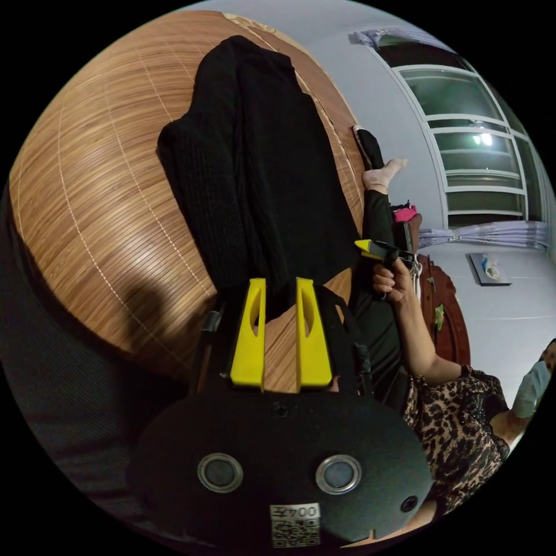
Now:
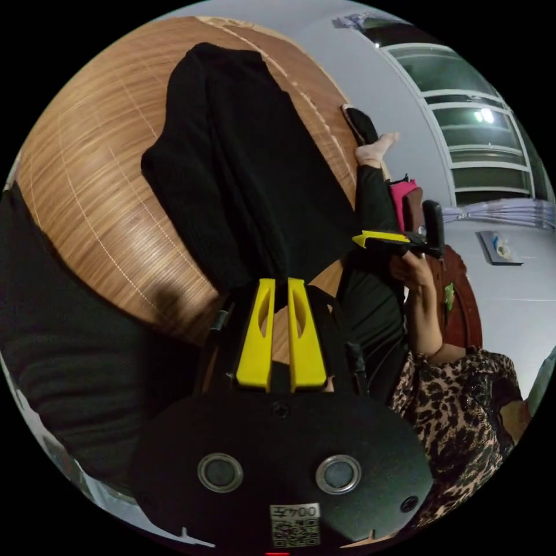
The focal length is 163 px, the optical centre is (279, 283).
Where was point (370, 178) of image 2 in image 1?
[378, 203]
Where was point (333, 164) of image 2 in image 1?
[347, 190]
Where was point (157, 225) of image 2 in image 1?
[178, 252]
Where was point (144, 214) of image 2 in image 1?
[161, 235]
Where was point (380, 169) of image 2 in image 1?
[387, 196]
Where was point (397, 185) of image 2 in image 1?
[400, 211]
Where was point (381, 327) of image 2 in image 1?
[386, 353]
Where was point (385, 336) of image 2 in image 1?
[389, 362]
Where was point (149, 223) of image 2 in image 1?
[167, 248]
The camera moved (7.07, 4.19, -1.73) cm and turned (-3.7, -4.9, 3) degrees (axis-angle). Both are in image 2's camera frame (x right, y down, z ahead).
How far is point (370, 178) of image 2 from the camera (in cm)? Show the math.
In image 1: (378, 203)
Lens distortion: too large to triangulate
Depth ≈ 53.8 cm
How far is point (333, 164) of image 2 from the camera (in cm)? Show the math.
In image 1: (347, 190)
Lens distortion: too large to triangulate
Depth ≈ 46.2 cm
